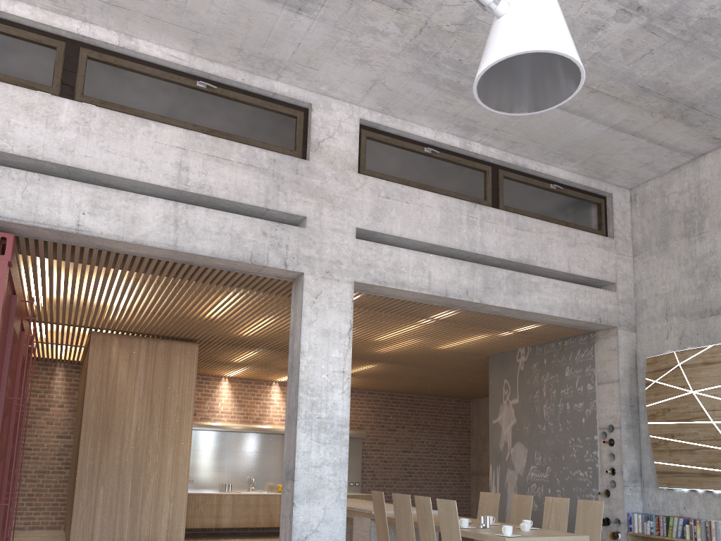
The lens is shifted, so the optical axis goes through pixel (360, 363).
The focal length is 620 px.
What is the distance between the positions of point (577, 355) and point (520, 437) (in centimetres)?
155

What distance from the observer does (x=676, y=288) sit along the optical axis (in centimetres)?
728

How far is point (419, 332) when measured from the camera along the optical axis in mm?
8357

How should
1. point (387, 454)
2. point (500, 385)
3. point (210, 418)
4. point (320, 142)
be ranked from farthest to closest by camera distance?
point (387, 454), point (210, 418), point (500, 385), point (320, 142)

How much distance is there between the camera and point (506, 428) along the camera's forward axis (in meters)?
9.30

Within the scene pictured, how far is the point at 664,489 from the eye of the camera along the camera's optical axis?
7163 mm

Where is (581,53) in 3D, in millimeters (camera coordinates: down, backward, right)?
(-2744, -5461, 1959)

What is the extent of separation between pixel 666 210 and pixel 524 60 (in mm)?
6022

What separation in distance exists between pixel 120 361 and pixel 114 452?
128cm

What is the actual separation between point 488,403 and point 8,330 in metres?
11.8

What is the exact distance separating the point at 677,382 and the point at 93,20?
673 centimetres

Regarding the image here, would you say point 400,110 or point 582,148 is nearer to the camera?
point 400,110

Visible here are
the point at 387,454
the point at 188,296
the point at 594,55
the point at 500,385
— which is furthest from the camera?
the point at 387,454

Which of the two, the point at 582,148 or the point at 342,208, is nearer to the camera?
the point at 342,208

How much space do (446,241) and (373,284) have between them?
3.45 feet

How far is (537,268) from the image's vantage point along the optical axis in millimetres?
7228

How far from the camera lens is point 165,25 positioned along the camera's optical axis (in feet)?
17.3

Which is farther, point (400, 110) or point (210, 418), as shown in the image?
point (210, 418)

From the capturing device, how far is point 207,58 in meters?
5.69

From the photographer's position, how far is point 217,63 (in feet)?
18.8

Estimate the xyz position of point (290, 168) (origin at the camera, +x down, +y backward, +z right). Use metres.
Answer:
(-1.88, -5.93, -0.67)

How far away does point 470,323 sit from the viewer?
7.69 m

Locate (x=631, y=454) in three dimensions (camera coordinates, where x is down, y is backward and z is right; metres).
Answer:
(1.09, -7.42, 3.26)
